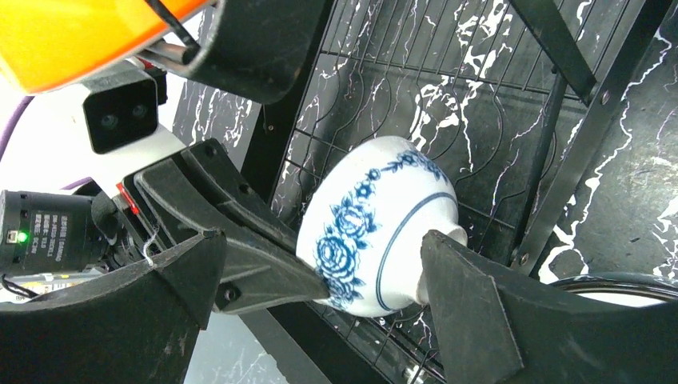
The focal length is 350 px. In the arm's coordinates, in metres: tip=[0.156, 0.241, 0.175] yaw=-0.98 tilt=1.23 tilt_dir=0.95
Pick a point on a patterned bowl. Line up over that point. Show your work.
Patterned bowl: at (376, 232)
Spot straight below the gripper: (366, 240)
Error right in the picture ≈ 0.004 m
Error up in the picture ≈ 0.004 m
Picture right, in the arm's axes = (cos(yaw), sin(yaw)) = (cos(-0.98), sin(-0.98)) = (0.557, -0.830)
Picture up, in the arm's axes = (-sin(yaw), cos(yaw)) = (0.830, 0.557)
Move = error right × picture right + error up × picture up = 0.004 × (0.557, -0.830) + 0.004 × (0.830, 0.557) = (0.006, -0.001) m
Target = tip + move = (0.156, 0.241) + (0.006, -0.001) = (0.162, 0.240) m
Length of the move = √(0.006² + (-0.001)²) = 0.006 m
Lined up before the move (within 0.02 m)? 0.006 < 0.02, so yes
